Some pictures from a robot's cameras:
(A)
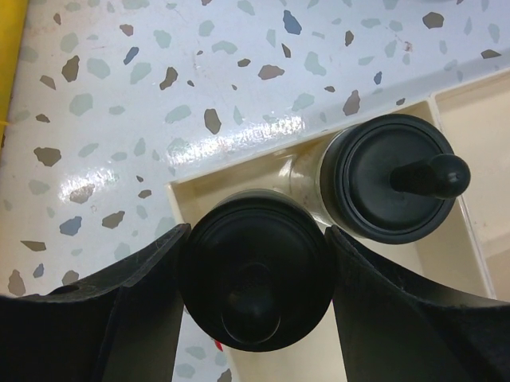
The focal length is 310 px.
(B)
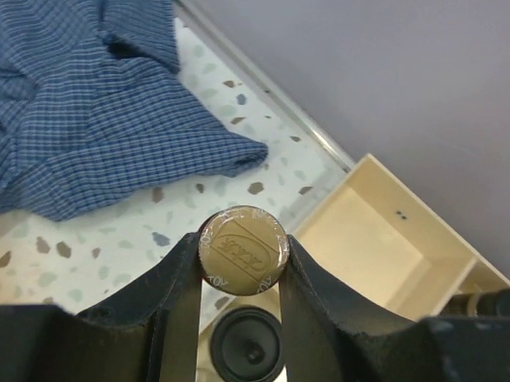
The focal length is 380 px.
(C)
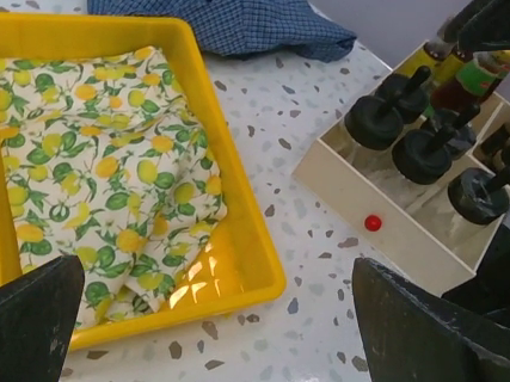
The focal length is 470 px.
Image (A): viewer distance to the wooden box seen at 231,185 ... 10 inches.
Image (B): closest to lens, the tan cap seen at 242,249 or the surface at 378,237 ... The tan cap seen at 242,249.
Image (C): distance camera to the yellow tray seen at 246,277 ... 19 inches.
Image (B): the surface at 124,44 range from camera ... 14 inches.
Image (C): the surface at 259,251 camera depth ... 18 inches.
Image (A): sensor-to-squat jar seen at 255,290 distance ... 4 inches.
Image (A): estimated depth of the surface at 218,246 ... 5 inches.
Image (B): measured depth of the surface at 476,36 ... 12 inches.
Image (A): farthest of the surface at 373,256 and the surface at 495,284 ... The surface at 495,284.
